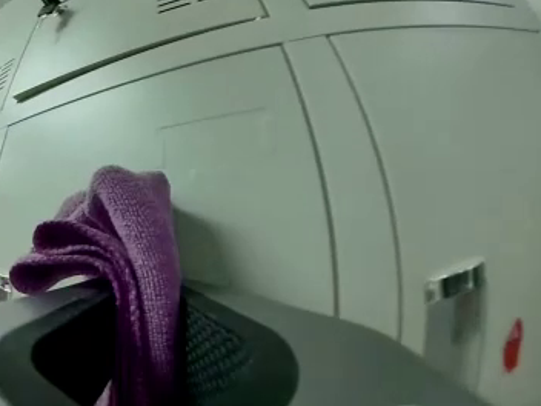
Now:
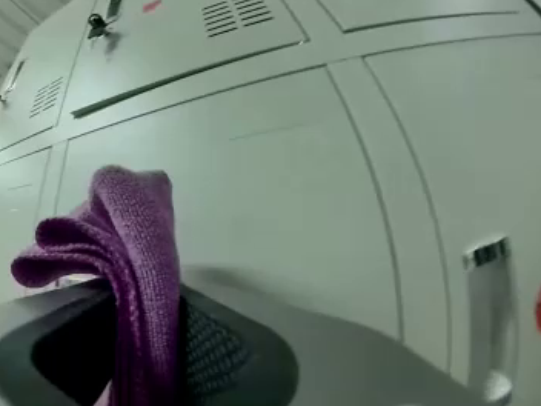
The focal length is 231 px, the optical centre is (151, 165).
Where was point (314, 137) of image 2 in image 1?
[261, 126]
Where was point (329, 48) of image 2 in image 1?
[289, 25]
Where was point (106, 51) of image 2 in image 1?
[57, 29]
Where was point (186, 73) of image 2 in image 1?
[130, 51]
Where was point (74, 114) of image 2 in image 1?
[17, 98]
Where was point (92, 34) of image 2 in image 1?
[43, 12]
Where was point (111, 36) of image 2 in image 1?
[64, 13]
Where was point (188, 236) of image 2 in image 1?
hidden
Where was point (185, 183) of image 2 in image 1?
hidden
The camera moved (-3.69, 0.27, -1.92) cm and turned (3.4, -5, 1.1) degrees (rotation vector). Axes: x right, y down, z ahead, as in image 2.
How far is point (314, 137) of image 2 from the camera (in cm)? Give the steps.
Match in image 1: (261, 126)
Lens distortion: too large to triangulate
Depth by eye: about 13.5 cm
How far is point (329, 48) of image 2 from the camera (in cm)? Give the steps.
Match in image 1: (289, 25)
Lens distortion: too large to triangulate
Depth by eye: about 14.9 cm
